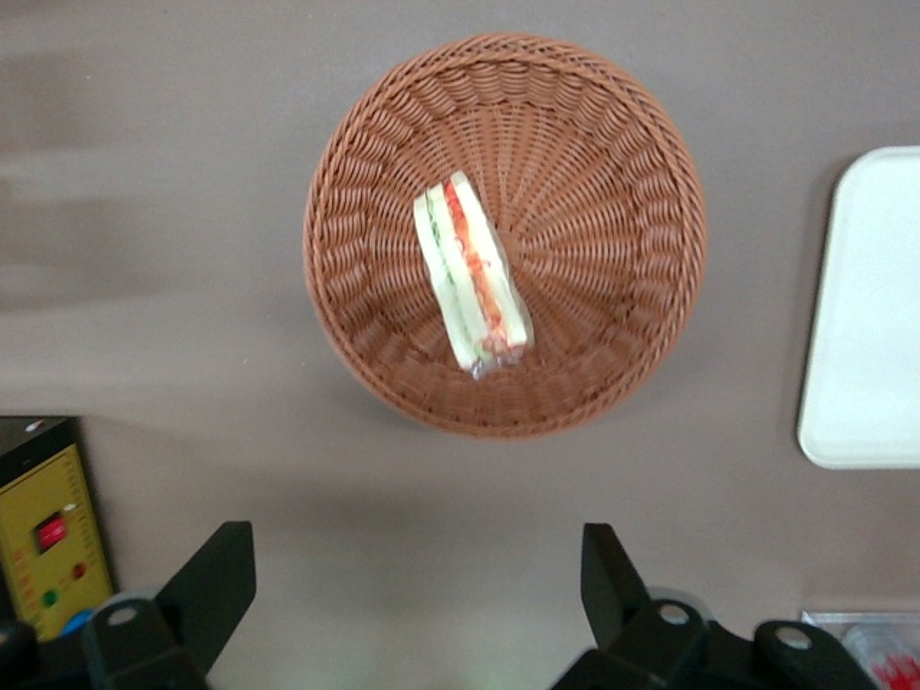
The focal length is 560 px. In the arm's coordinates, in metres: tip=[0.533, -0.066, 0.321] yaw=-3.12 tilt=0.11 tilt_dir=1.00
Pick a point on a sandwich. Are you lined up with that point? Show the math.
Sandwich: pixel (470, 272)
Going straight down, the gripper lands at: (461, 356)
Offset right in the picture ≈ 0.005 m
Offset up in the picture ≈ 0.050 m
Picture right, in the arm's axes = (cos(yaw), sin(yaw)) = (cos(-3.12), sin(-3.12)) = (-1.000, -0.022)
Picture up, in the arm's axes = (-sin(yaw), cos(yaw)) = (0.022, -1.000)
Move = offset right × picture right + offset up × picture up = 0.005 × (-1.000, -0.022) + 0.050 × (0.022, -1.000) = (-0.004, -0.050) m
Goal = tip + move = (0.533, -0.066) + (-0.004, -0.050) = (0.529, -0.116) m
Distance to move = √((-0.004)² + (-0.050)²) = 0.050 m
Lined up (within 0.02 m)? 0.050 ≥ 0.02, so no
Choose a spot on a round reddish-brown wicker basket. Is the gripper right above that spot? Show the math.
Round reddish-brown wicker basket: pixel (604, 158)
Going straight down, the gripper lands at: (461, 356)
Offset right in the picture ≈ 0.104 m
Offset up in the picture ≈ 0.127 m
Picture right, in the arm's axes = (cos(yaw), sin(yaw)) = (cos(-3.12), sin(-3.12)) = (-1.000, -0.022)
Picture up, in the arm's axes = (-sin(yaw), cos(yaw)) = (0.022, -1.000)
Move = offset right × picture right + offset up × picture up = 0.104 × (-1.000, -0.022) + 0.127 × (0.022, -1.000) = (-0.101, -0.129) m
Goal = tip + move = (0.533, -0.066) + (-0.101, -0.129) = (0.432, -0.195) m
Distance to move = √((-0.101)² + (-0.129)²) = 0.164 m
Lined up (within 0.02 m)? 0.164 ≥ 0.02, so no
